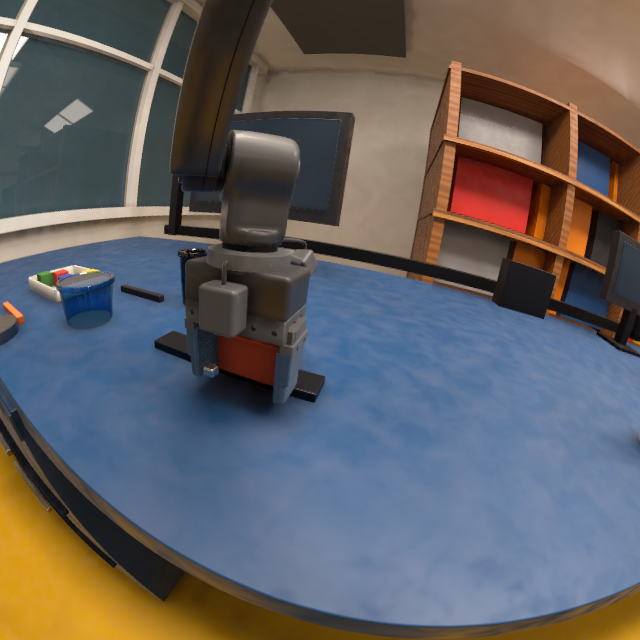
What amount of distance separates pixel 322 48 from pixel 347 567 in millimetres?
3817

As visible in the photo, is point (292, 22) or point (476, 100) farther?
point (292, 22)

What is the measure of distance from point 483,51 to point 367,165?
2033 mm

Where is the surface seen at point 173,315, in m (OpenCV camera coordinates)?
(-0.245, -0.008, 0.430)

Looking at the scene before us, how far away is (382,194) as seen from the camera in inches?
125.86

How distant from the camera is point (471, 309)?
0.780 m

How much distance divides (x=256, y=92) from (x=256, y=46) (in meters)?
0.757

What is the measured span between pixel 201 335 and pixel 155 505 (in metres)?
0.156

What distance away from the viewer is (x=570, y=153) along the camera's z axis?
111.7 cm

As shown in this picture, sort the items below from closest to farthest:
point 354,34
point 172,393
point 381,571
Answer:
point 381,571
point 172,393
point 354,34

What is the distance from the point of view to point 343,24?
1.661 m

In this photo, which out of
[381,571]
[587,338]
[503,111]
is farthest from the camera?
[503,111]

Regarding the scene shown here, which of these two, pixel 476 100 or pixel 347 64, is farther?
pixel 347 64

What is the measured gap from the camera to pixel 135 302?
0.456 metres

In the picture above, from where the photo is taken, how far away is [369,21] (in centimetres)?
155.3

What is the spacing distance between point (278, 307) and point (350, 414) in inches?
5.40

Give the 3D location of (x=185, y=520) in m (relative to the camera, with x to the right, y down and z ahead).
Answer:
(-0.086, 0.128, 0.135)

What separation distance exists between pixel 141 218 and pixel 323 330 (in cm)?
227.2

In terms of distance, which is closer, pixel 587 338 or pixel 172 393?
pixel 172 393

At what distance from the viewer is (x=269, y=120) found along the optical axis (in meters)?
0.731

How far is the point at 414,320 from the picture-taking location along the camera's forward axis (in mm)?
588

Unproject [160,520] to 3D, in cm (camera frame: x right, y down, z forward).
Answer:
(-10.1, 12.8, 12.8)

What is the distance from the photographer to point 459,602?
93 mm
